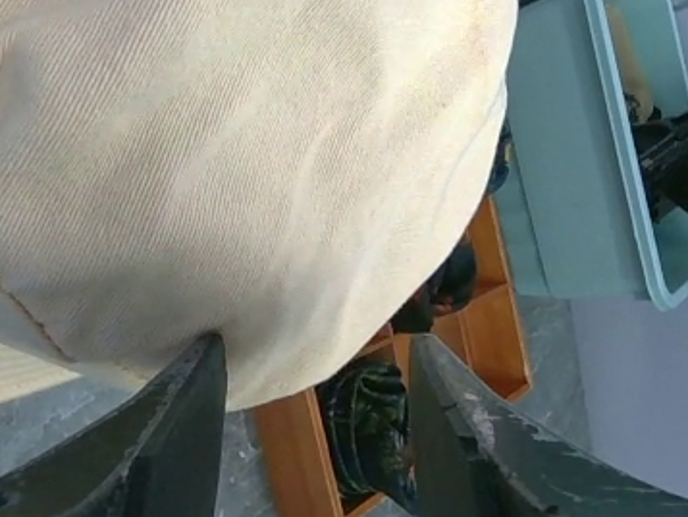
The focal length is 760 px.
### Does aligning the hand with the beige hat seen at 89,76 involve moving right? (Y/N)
N

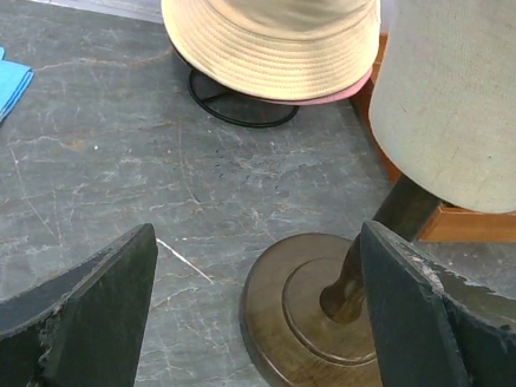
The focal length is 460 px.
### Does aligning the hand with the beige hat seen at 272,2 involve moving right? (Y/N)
Y

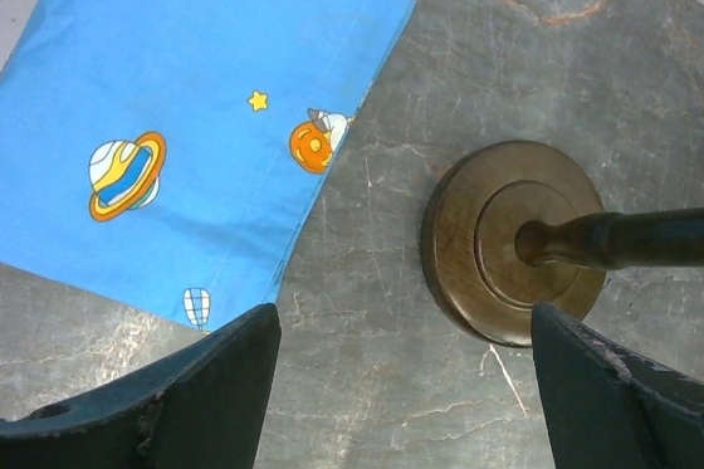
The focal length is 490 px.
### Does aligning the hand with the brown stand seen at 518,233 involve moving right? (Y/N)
Y

